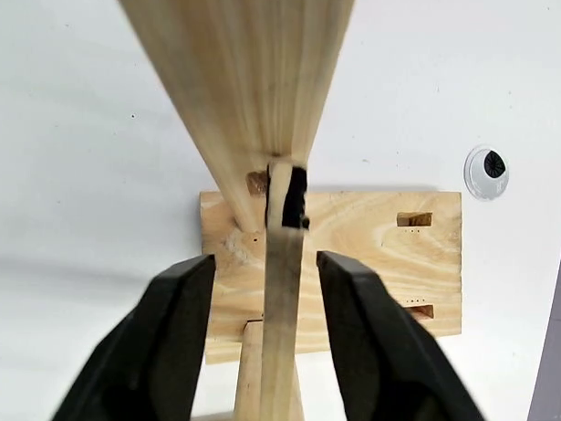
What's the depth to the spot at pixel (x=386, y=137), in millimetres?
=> 279 millimetres
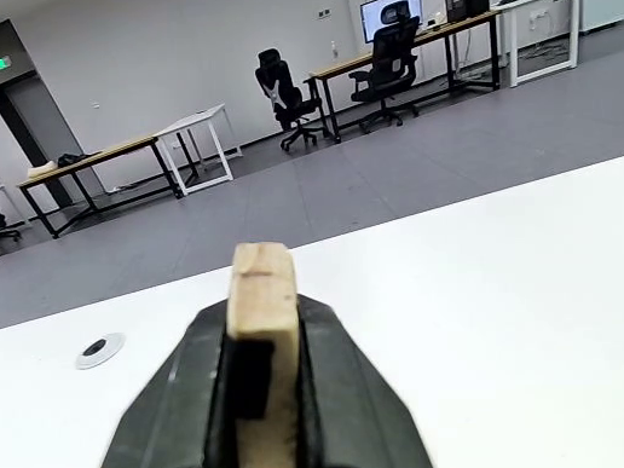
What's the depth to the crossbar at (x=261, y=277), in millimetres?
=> 74 millimetres
